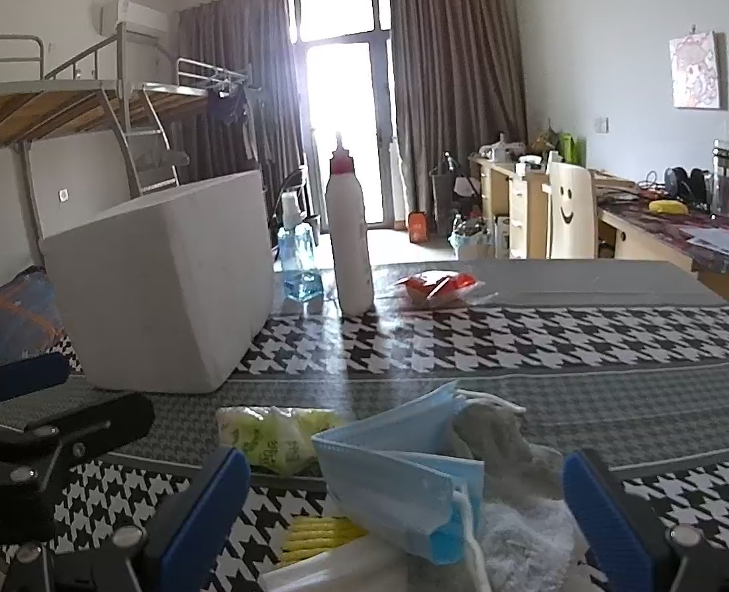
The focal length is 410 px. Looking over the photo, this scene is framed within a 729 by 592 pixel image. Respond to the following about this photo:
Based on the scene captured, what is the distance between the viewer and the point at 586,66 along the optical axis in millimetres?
1834

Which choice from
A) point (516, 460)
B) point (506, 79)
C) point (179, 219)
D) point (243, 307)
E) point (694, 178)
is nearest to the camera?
point (516, 460)

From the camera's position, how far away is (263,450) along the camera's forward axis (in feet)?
0.69

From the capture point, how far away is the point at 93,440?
94mm

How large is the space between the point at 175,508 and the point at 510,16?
4093 millimetres

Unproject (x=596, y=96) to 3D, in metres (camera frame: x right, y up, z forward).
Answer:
(1.243, 1.154, 1.790)

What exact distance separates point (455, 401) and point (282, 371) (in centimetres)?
17.2

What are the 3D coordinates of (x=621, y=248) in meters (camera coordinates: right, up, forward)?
(0.611, 0.130, 0.832)

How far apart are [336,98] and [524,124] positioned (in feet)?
5.72

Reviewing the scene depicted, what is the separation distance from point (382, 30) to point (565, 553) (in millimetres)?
4088

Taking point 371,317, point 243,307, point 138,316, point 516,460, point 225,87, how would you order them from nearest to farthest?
1. point 516,460
2. point 138,316
3. point 243,307
4. point 371,317
5. point 225,87

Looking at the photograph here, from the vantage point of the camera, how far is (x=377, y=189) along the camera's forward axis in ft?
12.54

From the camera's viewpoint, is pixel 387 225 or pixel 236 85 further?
pixel 387 225

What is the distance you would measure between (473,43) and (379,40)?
0.86 m

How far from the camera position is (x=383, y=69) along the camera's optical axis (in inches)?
133.65

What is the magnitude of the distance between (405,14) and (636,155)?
2.60 meters

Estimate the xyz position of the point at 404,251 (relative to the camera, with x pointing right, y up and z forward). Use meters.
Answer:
(0.313, 0.355, 3.170)

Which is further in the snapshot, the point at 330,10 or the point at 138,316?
the point at 330,10

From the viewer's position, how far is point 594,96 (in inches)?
71.55

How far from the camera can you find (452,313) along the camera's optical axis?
1.321 feet

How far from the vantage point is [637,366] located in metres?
0.27

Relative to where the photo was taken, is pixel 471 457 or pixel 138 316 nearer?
pixel 471 457

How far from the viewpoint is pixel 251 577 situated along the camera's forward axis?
15.6cm
